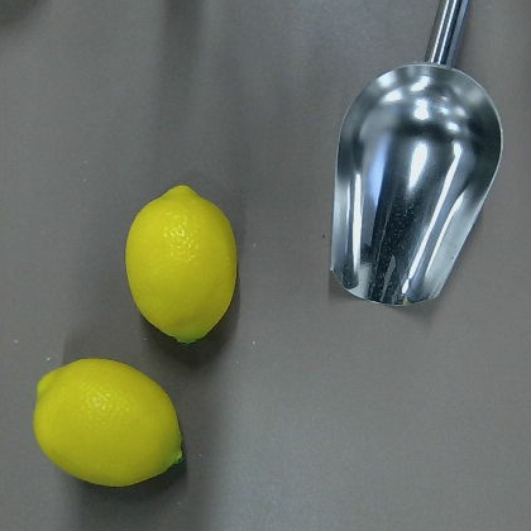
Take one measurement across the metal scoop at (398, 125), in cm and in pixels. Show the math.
Real size: about 9.4 cm
Opposite edges: (344, 117), (500, 140)
Size in pixels = sqrt((500 - 344)^2 + (140 - 117)^2) = 158 px
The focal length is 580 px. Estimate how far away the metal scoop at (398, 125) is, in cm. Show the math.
Distance from the camera = focal length * real size / size in pixels = 580 * 9.4 / 158 = 34.5 cm
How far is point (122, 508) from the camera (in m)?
0.378
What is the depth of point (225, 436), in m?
0.380
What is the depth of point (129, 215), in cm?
38.8
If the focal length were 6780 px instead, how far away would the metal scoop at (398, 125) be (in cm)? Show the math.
Distance from the camera = focal length * real size / size in pixels = 6780 * 9.4 / 158 = 403.4 cm
